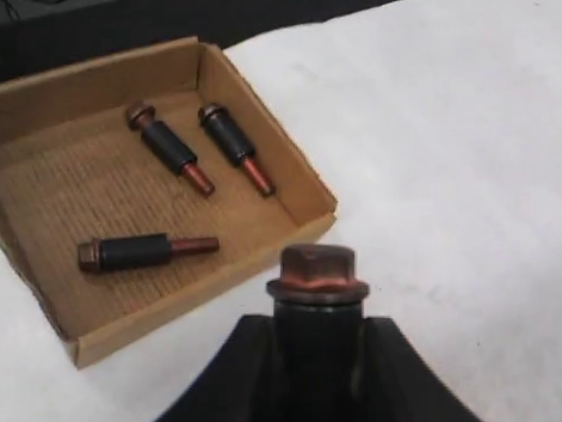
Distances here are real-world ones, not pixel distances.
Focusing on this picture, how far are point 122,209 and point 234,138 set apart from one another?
8.4 cm

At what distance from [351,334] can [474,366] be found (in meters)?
0.28

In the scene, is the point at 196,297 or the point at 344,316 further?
the point at 196,297

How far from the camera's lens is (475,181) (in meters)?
0.44

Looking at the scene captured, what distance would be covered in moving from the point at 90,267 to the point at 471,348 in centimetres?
22.8

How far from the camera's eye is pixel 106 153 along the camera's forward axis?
37.1 centimetres

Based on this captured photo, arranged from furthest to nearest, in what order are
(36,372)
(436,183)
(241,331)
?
(436,183), (36,372), (241,331)

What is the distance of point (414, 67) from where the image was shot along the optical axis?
0.50 meters

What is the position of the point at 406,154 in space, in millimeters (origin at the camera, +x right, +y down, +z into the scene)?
(94, -42, 438)

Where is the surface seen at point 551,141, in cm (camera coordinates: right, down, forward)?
(22.7, -5.8, 48.7)

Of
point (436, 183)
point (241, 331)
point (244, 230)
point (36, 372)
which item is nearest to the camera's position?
point (241, 331)

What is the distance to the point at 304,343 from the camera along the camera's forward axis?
10.7cm

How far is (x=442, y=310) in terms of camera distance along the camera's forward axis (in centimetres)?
37.0

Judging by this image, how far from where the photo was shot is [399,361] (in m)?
0.10

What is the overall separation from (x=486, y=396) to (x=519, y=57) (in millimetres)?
335

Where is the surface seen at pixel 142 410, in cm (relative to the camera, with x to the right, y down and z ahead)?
(-6.7, 9.7, 29.5)

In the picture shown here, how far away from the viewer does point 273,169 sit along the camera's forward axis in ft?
1.24

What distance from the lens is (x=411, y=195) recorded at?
1.368 ft

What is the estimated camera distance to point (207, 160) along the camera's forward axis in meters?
0.39

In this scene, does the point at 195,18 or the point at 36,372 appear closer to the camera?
the point at 36,372

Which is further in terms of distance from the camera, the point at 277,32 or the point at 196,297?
the point at 277,32

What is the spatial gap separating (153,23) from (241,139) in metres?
0.14

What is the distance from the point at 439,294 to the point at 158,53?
0.780 feet
